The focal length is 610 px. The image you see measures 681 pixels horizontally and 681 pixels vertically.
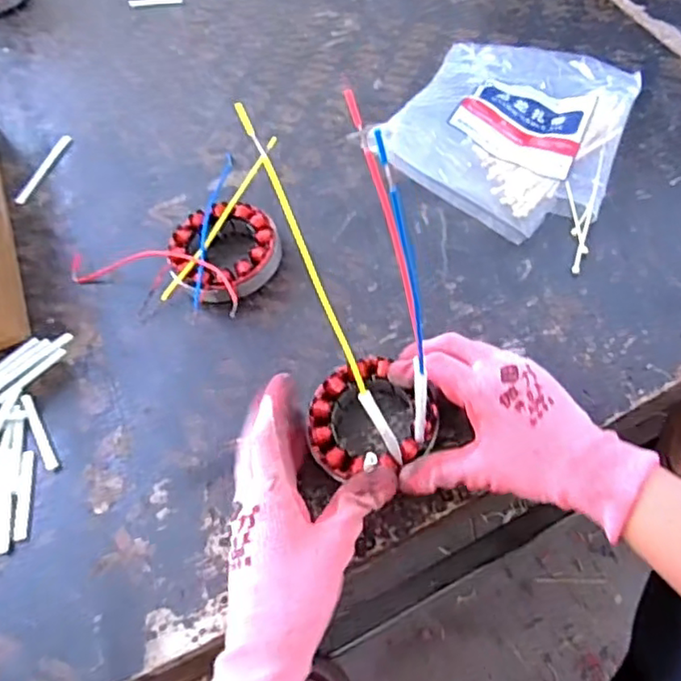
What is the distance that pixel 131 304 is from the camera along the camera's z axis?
21.22 inches

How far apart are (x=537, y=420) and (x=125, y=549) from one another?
276 millimetres

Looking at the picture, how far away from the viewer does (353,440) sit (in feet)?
1.477

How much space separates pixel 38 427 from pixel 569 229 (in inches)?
17.11

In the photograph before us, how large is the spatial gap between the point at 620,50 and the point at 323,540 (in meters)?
0.566

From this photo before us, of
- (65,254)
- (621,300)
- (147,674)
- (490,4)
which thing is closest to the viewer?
(147,674)

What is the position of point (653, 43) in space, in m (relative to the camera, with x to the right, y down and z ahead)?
(0.340, -0.322, 0.581)

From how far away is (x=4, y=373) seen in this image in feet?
1.697

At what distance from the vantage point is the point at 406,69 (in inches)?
24.72

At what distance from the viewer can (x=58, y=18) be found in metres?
0.760

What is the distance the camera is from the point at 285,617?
1.108 ft

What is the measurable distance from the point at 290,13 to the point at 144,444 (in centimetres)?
52.5

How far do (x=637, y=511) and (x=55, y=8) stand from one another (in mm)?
848

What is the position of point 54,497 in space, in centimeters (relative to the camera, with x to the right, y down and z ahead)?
(-18.5, 9.9, 46.7)

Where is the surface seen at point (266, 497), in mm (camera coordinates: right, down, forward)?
(-36, 82, 362)

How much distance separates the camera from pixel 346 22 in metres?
0.682

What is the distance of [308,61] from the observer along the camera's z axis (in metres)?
0.660

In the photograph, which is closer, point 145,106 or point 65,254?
point 65,254

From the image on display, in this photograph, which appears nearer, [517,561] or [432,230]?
[432,230]

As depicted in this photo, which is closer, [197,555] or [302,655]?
[302,655]

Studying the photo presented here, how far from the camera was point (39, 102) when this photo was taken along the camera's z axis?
68.9 centimetres

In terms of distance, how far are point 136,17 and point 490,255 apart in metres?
0.550

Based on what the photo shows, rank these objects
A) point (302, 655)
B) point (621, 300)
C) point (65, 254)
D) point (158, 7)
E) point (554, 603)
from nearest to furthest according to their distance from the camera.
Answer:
1. point (302, 655)
2. point (621, 300)
3. point (65, 254)
4. point (158, 7)
5. point (554, 603)
